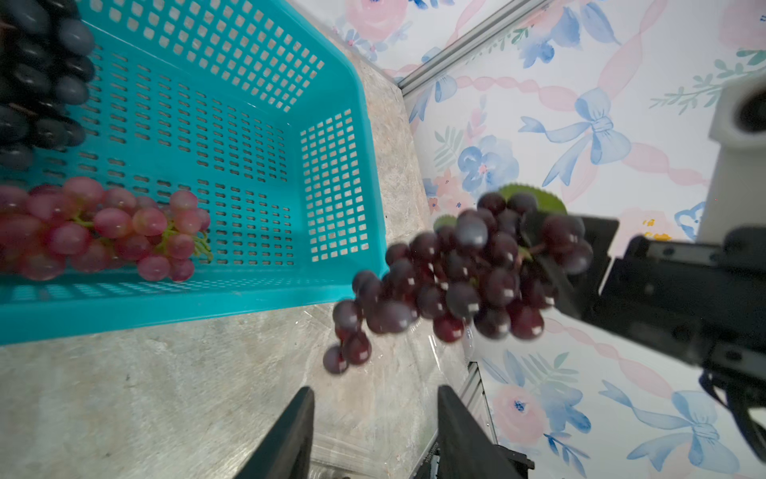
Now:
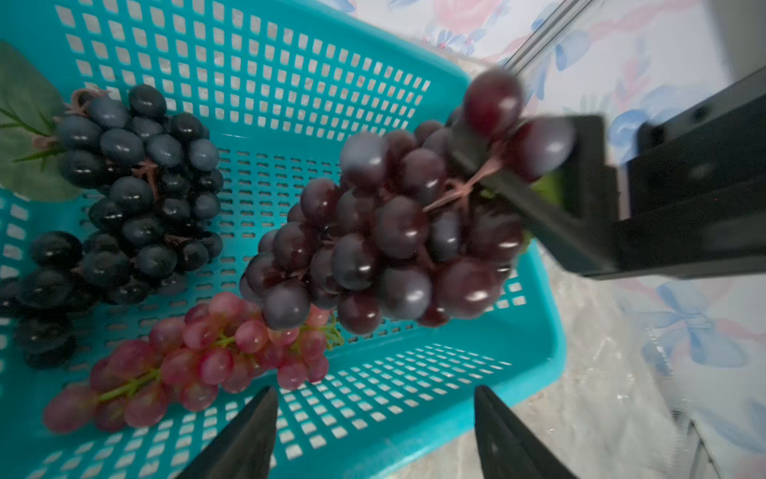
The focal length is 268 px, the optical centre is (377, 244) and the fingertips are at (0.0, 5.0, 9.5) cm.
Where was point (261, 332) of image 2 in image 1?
[125, 221]
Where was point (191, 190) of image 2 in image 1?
[53, 67]
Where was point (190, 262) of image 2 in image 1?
[47, 137]
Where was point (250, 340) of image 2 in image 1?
[111, 225]
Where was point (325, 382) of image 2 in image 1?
[188, 280]
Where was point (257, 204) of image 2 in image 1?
[132, 114]
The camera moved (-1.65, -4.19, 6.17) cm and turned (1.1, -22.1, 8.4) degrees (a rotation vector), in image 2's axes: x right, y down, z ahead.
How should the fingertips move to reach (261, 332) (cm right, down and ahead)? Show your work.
In image 1: (125, 221)
Lens distortion: small, but non-square pixels can throw off triangulation
Depth ≈ 16.2 cm
Right of the camera ≈ -7.0 cm
Down from the camera ≈ 5.0 cm
From the fingertips = (right, down, depth) - fingertips = (-7.0, 5.0, 16.2) - (0.0, 5.0, 9.5) = (-7.0, 0.0, 6.7) cm
Is that point where the fingertips would close? no
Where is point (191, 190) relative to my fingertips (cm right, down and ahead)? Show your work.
In image 1: (53, 67)
Lens distortion: small, but non-square pixels can throw off triangulation
Depth ≈ 17.9 cm
Right of the camera ≈ -12.4 cm
Down from the camera ≈ -3.4 cm
From the fingertips = (right, down, depth) - fingertips = (-12.4, -3.4, 17.9) - (0.0, 5.0, 9.5) = (-12.4, -8.4, 8.4) cm
Is that point where the fingertips would close? no
